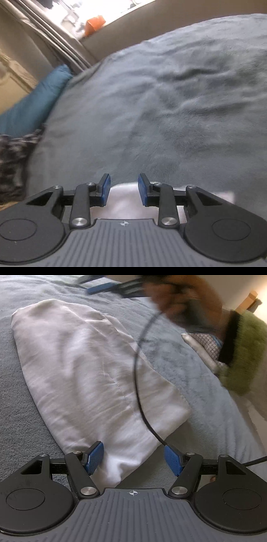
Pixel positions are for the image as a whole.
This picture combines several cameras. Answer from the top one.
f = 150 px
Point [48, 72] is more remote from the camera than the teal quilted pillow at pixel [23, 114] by 59.9 cm.
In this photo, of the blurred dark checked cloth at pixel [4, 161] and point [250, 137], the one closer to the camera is point [250, 137].
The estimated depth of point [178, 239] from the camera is 4.4 cm.
